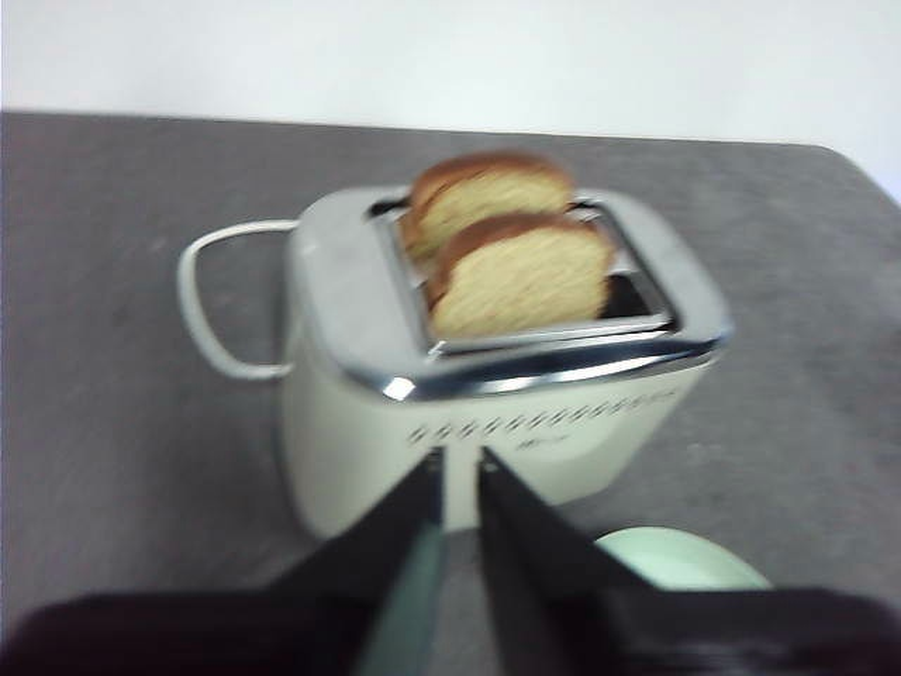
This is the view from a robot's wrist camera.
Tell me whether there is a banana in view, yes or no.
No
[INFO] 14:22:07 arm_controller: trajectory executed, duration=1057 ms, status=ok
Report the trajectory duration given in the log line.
1057 ms
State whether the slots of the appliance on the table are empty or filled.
Filled
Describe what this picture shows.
A cream toaster with a silver top holds two slices of bread on a dark grey surface, with a pale green round object nearby and dark gripper fingers in the foreground.
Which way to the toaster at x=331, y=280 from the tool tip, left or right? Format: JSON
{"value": "left"}
